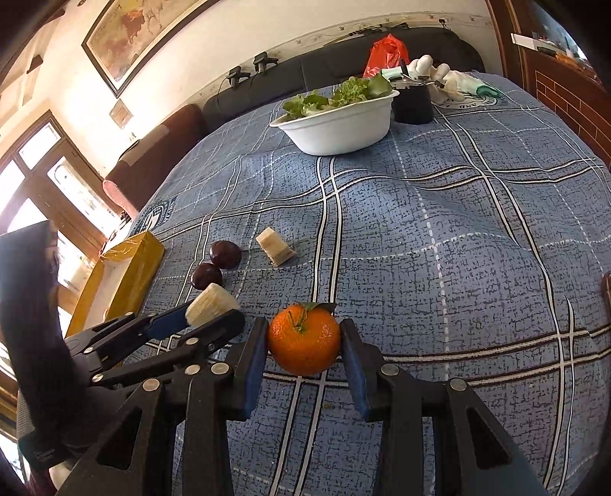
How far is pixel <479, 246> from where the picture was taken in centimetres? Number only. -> 10.9
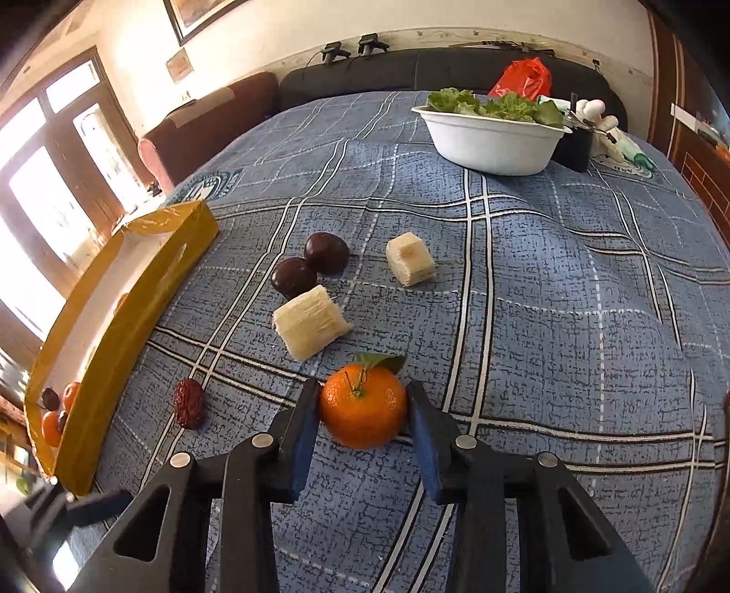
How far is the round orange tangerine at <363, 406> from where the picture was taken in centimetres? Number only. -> 10.0
